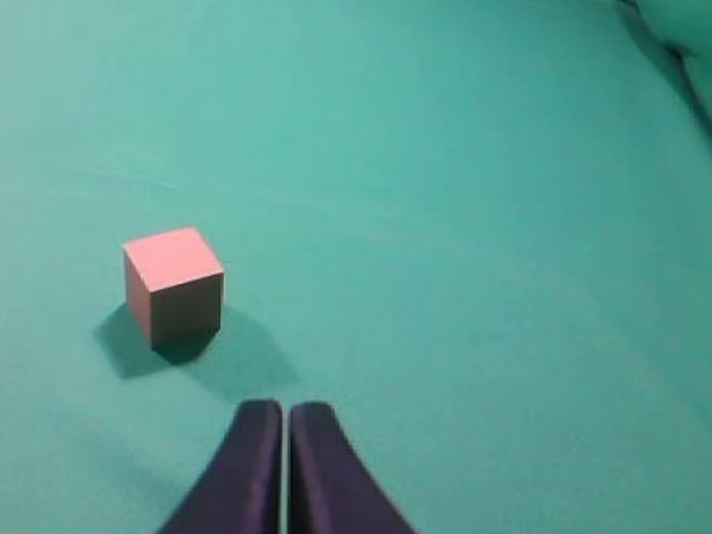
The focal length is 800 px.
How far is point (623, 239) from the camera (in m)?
0.398
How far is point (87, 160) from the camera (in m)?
0.412
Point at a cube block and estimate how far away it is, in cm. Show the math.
Location: (175, 273)
Edges: (162, 233), (187, 333)
Apparent size = sqrt((187 - 162)^2 + (333 - 233)^2) = 103 px
True size ≈ 4.1 cm
Distance from the camera = focal length * true size / apparent size = 800 * 4.1 / 103 = 31.8 cm
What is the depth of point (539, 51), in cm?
56.3
